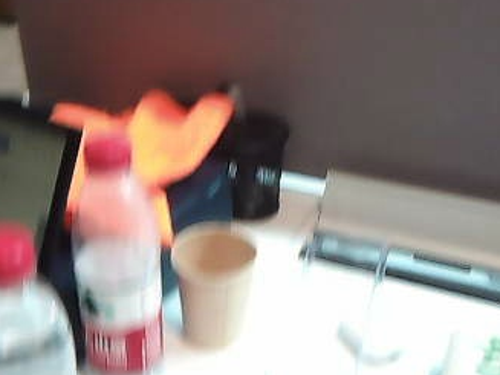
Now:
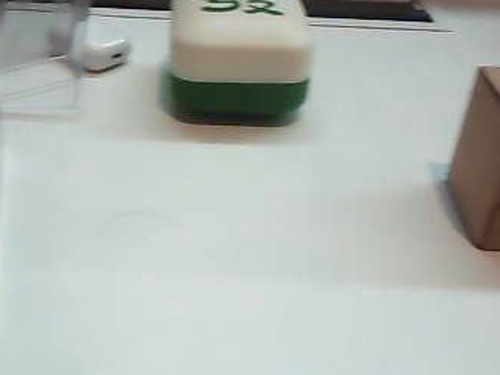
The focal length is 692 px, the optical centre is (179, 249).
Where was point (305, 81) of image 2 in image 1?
out of view
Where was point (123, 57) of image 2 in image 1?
[400, 356]
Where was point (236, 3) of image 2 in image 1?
out of view
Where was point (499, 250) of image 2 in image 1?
out of view
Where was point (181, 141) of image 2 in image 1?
out of view
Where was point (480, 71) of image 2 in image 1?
out of view
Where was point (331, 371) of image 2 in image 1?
out of view
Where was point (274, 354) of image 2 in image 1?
out of view
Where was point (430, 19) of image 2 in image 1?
out of view
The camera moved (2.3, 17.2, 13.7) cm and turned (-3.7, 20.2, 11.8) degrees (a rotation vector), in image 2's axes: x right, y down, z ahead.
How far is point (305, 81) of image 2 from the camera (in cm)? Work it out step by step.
In image 1: out of view, so can't triangulate
Depth: about 41.9 cm
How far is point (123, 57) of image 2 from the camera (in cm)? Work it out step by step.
In image 1: (400, 356)
Lens distortion: small
With the camera's turn undone = (400, 356) rotated by (3.7, -20.2, -11.8) degrees = (161, 286)
Parallax in y = 286 - 57 = 229 px
Pixels from centre = 286 - 249 = 37 px
Depth = (focal length * move down - pixels from centre * move ahead) / parallax = (692 * 17.2 - 37 * 13.7) / 229 = (11902.4 - 506.9) / 229 = 11395.5 / 229 = 49.8 cm
